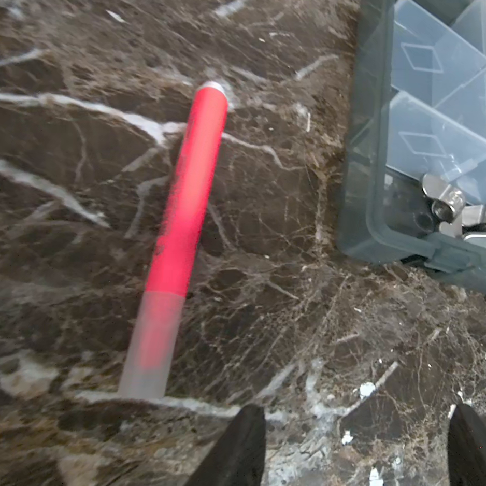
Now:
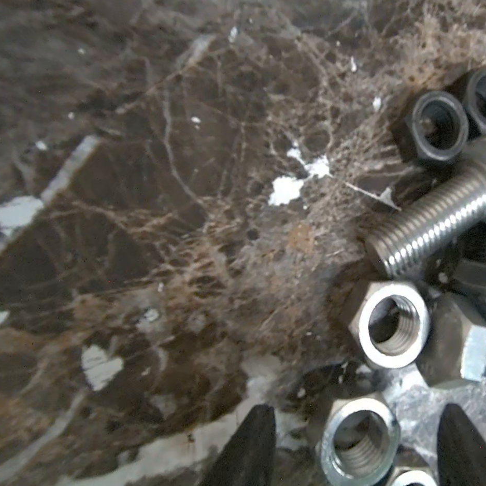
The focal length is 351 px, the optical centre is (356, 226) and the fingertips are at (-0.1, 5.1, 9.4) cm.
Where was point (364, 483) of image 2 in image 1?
out of view
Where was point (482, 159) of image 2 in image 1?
out of view
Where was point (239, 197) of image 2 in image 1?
[437, 409]
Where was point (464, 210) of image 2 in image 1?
out of view
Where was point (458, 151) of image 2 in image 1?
out of view
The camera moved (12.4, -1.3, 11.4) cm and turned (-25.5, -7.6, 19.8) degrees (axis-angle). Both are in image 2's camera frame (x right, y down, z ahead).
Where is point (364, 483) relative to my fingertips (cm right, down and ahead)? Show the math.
Match in image 1: out of view, so can't triangulate
Estimated depth ≈ 9.6 cm
Right of the camera ≈ 0.2 cm
Down from the camera ≈ 6.6 cm
Offset = (right, down, depth) − fingertips = (0.2, 6.6, 9.6) − (-0.1, 5.1, 9.4) = (0.3, 1.5, 0.2) cm
Would the fingertips close on that exact spot? maybe
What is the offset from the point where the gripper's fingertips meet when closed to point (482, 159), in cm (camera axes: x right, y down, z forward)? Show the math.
Match in image 1: out of view, so can't triangulate
Estimated depth ≈ 10.5 cm
Right of the camera = (x − centre x) × depth / focal length = (482 − 356) × 10.5 / 351 = 3.8 cm
Down from the camera = (y − centre y) × depth / focal length = (159 − 226) × 10.5 / 351 = -2.0 cm
Offset = (right, down, depth) − fingertips = (3.8, -2.0, 10.5) − (-0.1, 5.1, 9.4) = (3.9, -7.1, 1.1) cm
Would the fingertips close on that exact spot? no
